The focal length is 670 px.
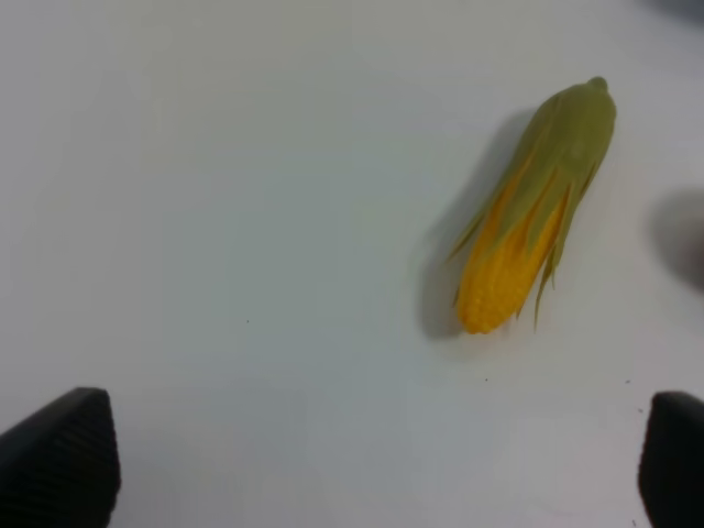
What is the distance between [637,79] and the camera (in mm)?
392

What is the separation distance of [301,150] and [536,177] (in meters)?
0.121

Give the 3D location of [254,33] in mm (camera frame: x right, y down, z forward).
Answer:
(-53, -125, 372)

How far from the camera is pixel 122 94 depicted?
0.350m

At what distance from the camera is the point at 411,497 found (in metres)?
0.289

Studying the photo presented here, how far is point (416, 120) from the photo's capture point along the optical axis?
361 mm

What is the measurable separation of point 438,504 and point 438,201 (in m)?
0.145

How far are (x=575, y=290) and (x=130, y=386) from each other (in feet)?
0.723

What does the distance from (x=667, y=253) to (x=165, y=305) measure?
260 mm

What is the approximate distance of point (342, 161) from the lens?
0.347 meters

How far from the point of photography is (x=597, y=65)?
0.390m

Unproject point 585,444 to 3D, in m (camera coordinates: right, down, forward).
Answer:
(0.109, 0.086, 0.312)

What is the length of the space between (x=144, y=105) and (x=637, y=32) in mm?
289

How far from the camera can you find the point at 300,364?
30.5cm

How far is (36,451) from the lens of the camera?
9.1 centimetres

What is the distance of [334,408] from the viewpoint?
0.983ft

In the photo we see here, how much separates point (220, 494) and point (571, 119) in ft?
0.740

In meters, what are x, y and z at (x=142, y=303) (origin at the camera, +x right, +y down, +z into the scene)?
(-0.096, 0.020, 0.309)
